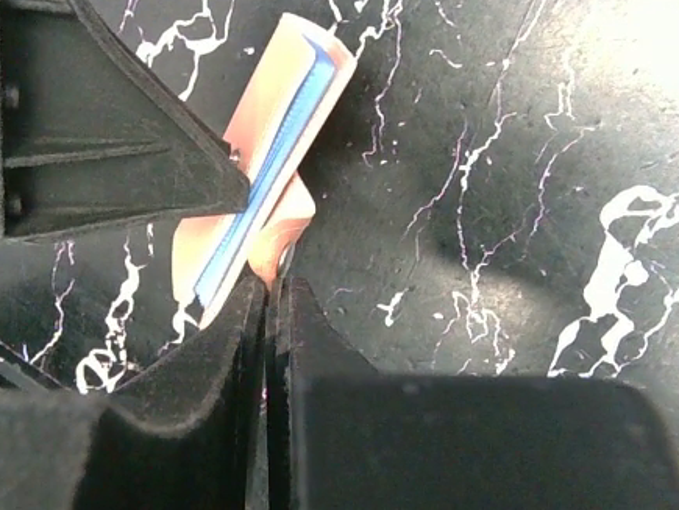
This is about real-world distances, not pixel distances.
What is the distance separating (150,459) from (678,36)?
22.1 centimetres

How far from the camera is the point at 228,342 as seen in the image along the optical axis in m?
0.099

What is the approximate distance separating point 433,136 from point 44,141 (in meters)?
0.141

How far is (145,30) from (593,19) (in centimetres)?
18.9

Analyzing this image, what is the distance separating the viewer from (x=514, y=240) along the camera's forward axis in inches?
9.32

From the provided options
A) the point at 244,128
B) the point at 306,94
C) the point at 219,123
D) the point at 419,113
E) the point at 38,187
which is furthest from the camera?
the point at 219,123

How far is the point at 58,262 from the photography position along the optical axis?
0.321 m

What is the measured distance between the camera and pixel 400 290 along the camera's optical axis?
257mm

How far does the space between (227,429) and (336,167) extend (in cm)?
18.8

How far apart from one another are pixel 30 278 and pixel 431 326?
222 millimetres

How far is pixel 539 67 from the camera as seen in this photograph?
0.724 ft

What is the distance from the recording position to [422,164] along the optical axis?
0.242 metres

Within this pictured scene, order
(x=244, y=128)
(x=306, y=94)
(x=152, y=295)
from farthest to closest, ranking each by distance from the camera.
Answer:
(x=152, y=295) > (x=244, y=128) > (x=306, y=94)

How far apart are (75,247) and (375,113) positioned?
0.578 feet

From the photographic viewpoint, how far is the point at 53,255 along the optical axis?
0.321 m

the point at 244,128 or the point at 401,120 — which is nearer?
the point at 244,128

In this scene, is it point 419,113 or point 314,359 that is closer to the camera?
point 314,359

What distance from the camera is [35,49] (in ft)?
0.483

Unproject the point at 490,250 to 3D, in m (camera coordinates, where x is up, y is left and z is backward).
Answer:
(0.002, -0.058, -0.240)

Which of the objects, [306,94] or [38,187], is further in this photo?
[306,94]

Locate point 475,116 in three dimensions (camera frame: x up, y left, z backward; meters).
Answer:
(0.052, -0.051, -0.232)

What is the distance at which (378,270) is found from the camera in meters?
0.258

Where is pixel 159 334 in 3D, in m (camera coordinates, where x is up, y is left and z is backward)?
(-0.040, 0.090, -0.306)
